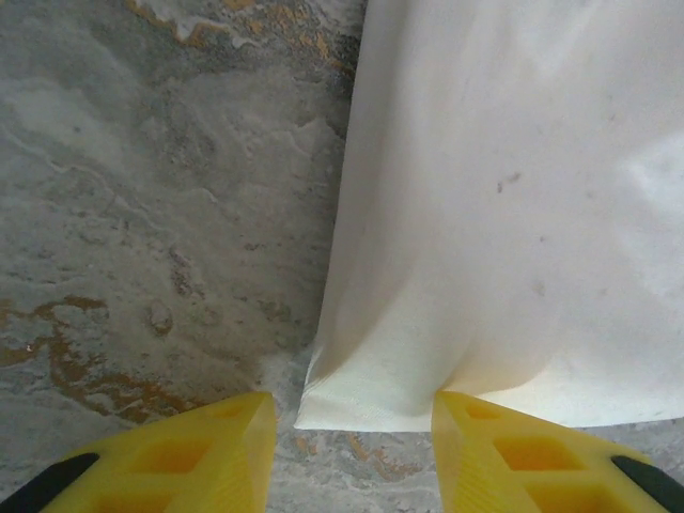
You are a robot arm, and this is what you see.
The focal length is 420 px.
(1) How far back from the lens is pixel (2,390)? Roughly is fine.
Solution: 0.08 metres
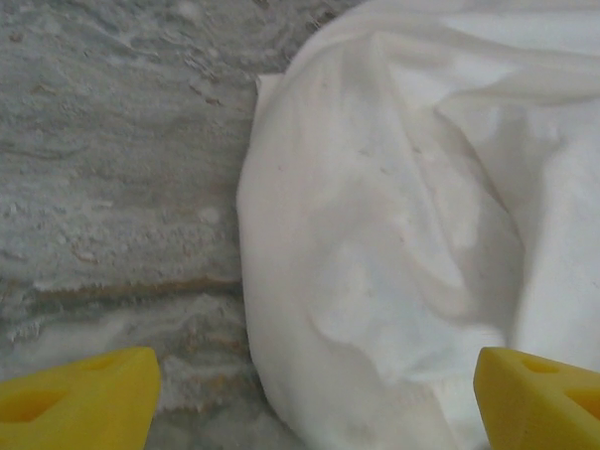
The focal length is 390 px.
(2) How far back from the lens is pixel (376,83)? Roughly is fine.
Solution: 0.21 metres
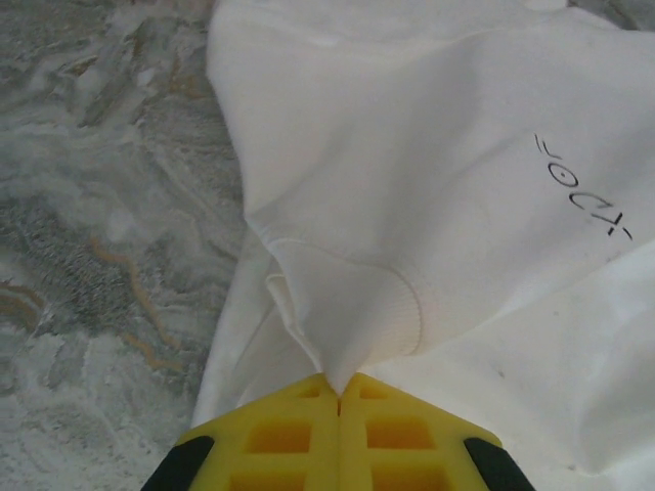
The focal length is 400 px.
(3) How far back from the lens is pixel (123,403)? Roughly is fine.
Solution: 0.17 metres
